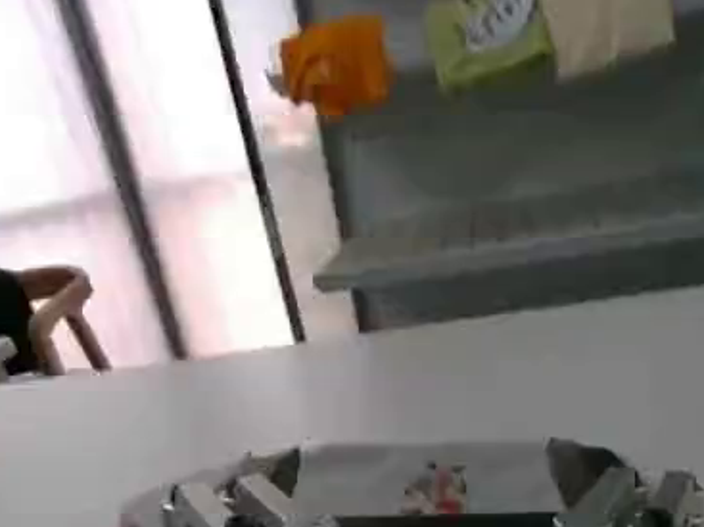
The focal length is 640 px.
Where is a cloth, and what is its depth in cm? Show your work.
Position in the image: (607, 6)
Edges: (550, 27), (669, 0)
Span in pixels = √((669 − 550)² + (27 − 0)²) = 122 px
True span ≈ 18.8 cm
Distance from the camera = focal length × true span ÷ span in pixels = 640 × 18.8 ÷ 122 = 98.6 cm
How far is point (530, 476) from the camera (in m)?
0.35
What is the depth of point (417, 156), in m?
1.48
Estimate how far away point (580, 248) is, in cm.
111.5
